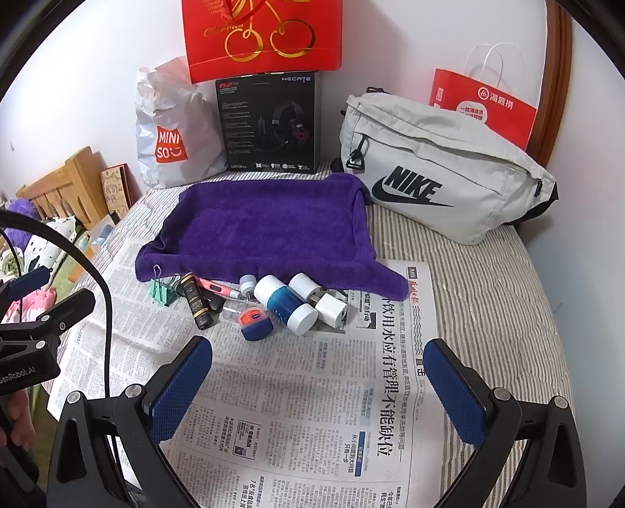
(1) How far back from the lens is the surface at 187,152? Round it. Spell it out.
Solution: forty-five centimetres
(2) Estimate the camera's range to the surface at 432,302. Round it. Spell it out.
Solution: twenty-nine centimetres
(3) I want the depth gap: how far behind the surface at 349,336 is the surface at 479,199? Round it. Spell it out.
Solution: four centimetres
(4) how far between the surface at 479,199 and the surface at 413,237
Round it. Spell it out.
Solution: thirteen centimetres
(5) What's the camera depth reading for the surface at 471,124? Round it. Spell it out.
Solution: thirty-one centimetres
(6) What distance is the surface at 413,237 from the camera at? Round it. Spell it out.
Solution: thirty-nine centimetres
